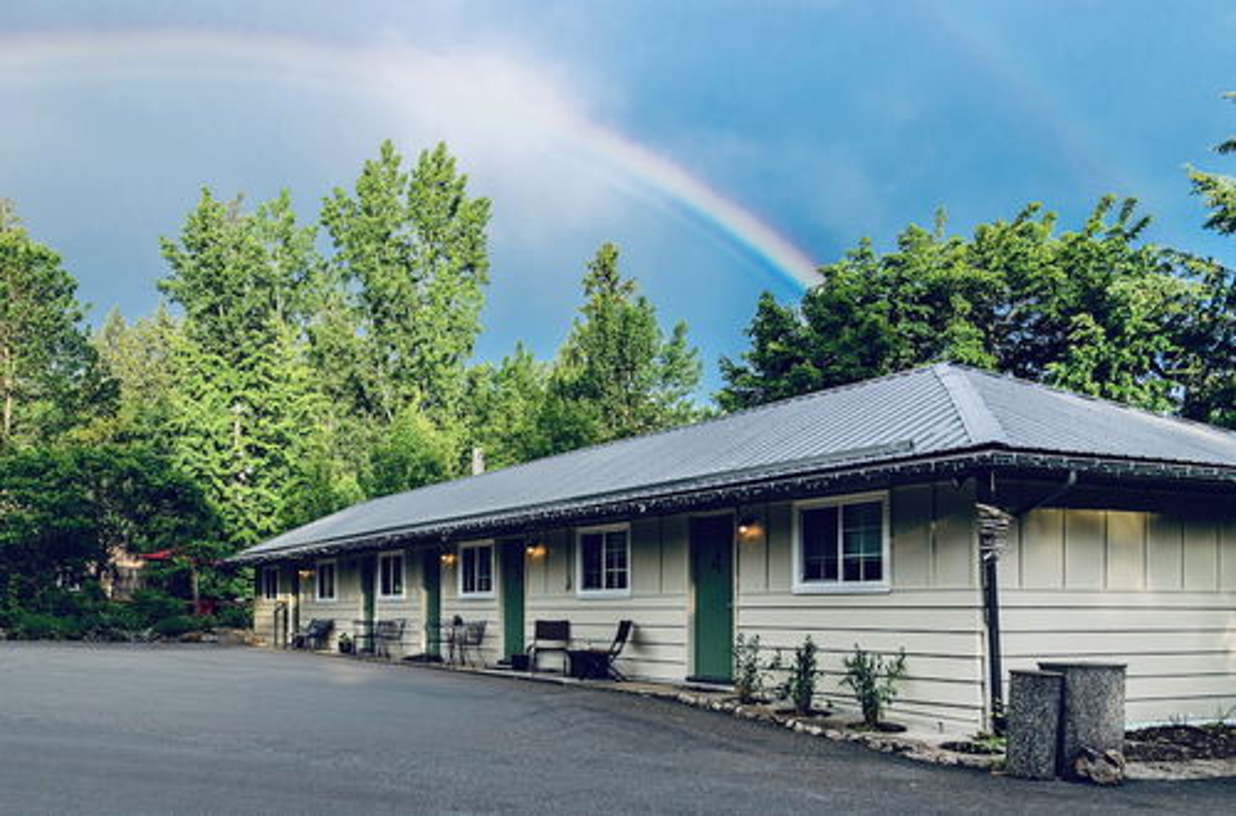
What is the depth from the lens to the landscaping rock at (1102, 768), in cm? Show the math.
Edge pixels: (1073, 766), (1125, 766)
Physical size across the line of sight ~ 37.9 cm
Size in pixels = 1125 - 1073 = 52 px
Focal length ~ 1150 px
Depth = focal length * physical size / size in pixels = 1150 * 37.9 / 52 = 838.2 cm
